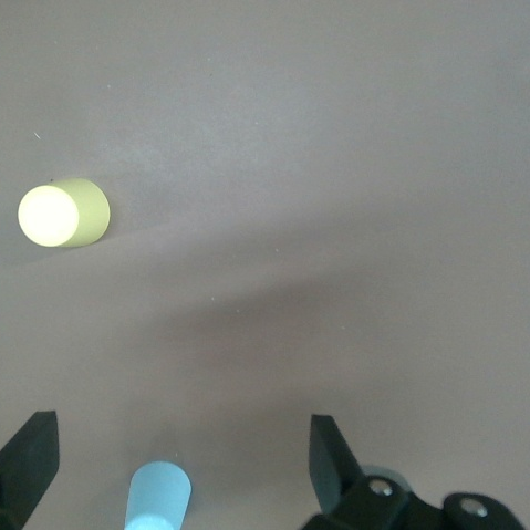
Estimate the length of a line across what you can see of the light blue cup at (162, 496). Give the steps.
Real span ≈ 7.2 cm
Opposite edges: (129, 494), (189, 499)
Apparent span = √((189 − 129)² + (499 − 494)²) = 60 px
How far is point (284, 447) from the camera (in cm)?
52.0
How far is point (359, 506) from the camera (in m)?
0.098
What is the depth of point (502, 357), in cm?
49.7
